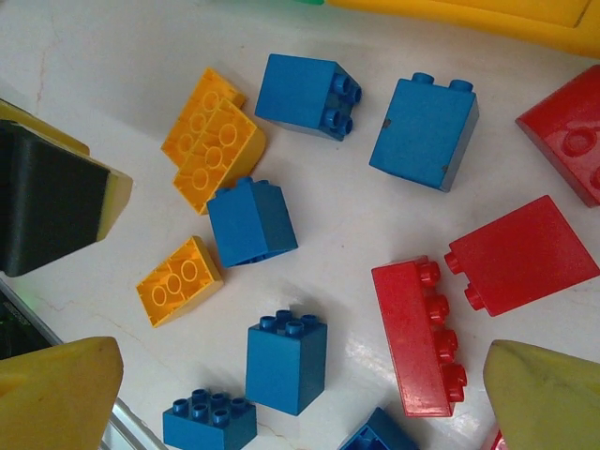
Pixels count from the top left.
Per the end effector's camera, does it need to go up or down to point at the red lego at 432,382? down
my fingertips and the blue brick at 429,121: how far apart, in mm? Number only. 106
If the jaws kept going straight ahead, would they pass within 27 millimeters of the small blue lego at 286,346? Nope
If the hand keeps moving straight where it points, how far until the fingertips are level with the red lego at 432,382, in mm? Number only. 35
Would the small blue lego at 286,346 remain out ahead of the end effector after it moves 150 millimeters forward? Nope
Which direction and how far sideways to align the fingertips with the red lego at 432,382, in mm? Number only. Use signs: + is right. 53
